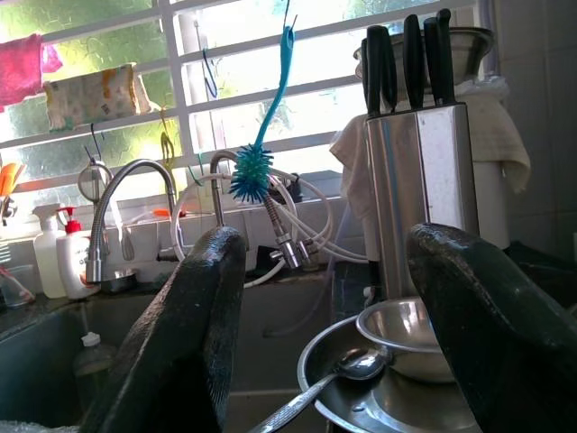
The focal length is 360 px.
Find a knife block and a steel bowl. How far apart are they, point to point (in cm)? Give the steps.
Knife block: at (417, 149), depth ~ 37.4 cm
Steel bowl: at (398, 324), depth ~ 32.7 cm
Offset in the image plane ~ 17.1 cm
Depth offset = 37.4 - 32.7 = 4.7 cm
Distance = sqrt(offset in the image plane**2 + depth offset**2) = sqrt(17.1**2 + 4.7**2) = 17.7 cm
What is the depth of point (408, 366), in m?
0.286
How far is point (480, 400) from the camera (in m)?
0.070
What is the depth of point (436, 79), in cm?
39.8
